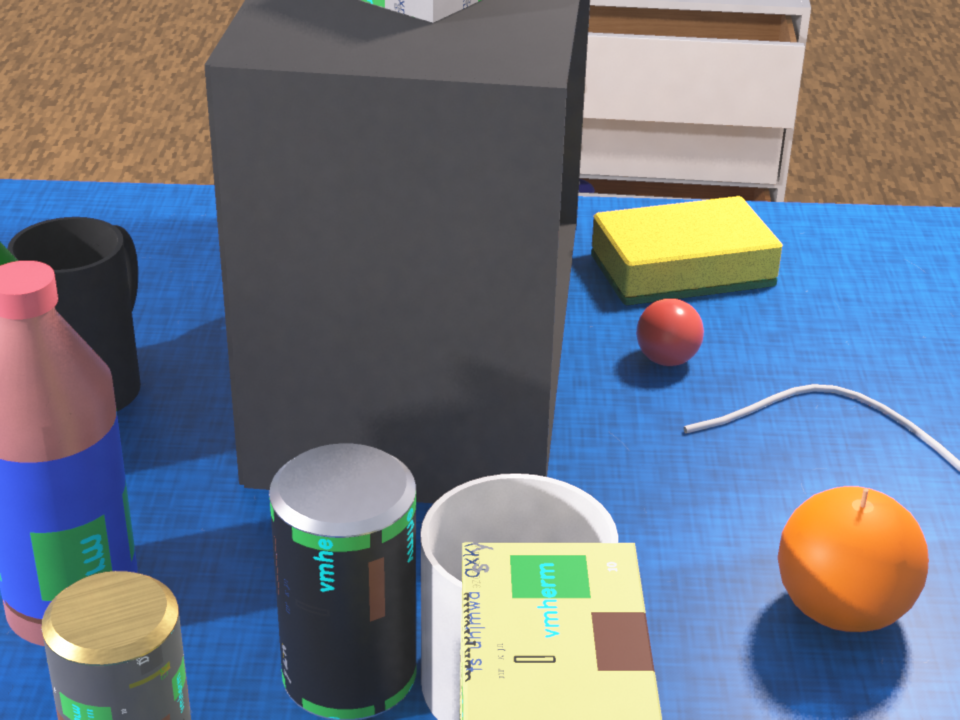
Is the can at <345, 579> in excess of 200 cm from the lens? (yes/no)
=> no
Is the bottle at <54, 454> in excess of 38 cm from the lens? (yes/no)
=> yes
Is point <415, 467> in excess of 50 cm from the lens? (yes/no)
=> yes
Is point <768, 369> in excess of 210 cm from the lens? (yes/no)
=> no
Is the sponge at <685, 250> in excess of 52 cm from the lens? (yes/no)
=> yes
Is point <741, 13> in excess of 100 cm from the lens? (yes/no)
=> yes
Between point <413, 79> and the ball at <670, 332>, which is nearer the lens?
=> Should be point <413, 79>.
In this picture, how far from the camera is point <626, 610>?
=> Estimated at 57.1 cm.
